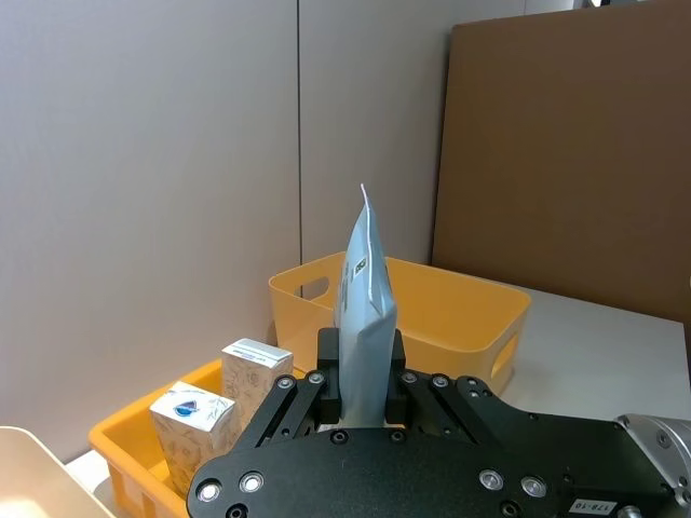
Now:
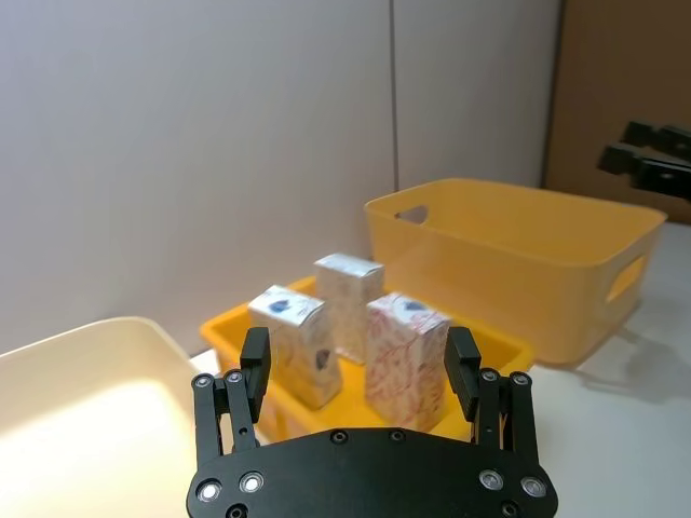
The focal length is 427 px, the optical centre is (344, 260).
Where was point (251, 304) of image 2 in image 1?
[152, 407]
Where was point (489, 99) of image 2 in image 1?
[384, 178]
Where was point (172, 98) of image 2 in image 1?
[67, 179]
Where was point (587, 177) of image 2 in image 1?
[466, 247]
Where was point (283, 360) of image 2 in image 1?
[188, 465]
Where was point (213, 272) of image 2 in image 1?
[104, 360]
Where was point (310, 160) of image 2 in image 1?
[216, 238]
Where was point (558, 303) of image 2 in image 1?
hidden
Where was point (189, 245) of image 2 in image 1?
[77, 334]
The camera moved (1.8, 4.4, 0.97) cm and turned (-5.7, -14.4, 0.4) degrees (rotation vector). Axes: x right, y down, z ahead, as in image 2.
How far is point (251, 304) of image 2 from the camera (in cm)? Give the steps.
Same point in image 1: (152, 407)
Lens distortion: small
Without the rotation = (152, 407) rotated by (5.7, 14.4, -0.4) degrees = (274, 353)
Shift in y = 353 - 304 = 49 px
Pixels from centre = 353 - 260 = 93 px
Depth = (focal length * move down - pixels from centre * move ahead) / shift = (427 * 4.4 - 93 * 0.97) / 49 = (1878.8 - 90.21) / 49 = 1788.59 / 49 = 36.5 cm
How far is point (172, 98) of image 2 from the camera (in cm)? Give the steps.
Same point in image 1: (67, 179)
Lens distortion: small
Without the rotation = (67, 179) rotated by (5.7, 14.4, -0.4) degrees = (196, 148)
Shift in y = 148 - 98 = 50 px
Pixels from centre = 148 - 260 = -112 px
Depth = (focal length * move down - pixels from centre * move ahead) / shift = (427 * 4.4 - (-112) * 0.97) / 50 = (1878.8 - (-108.64)) / 50 = 1987.44 / 50 = 39.7 cm
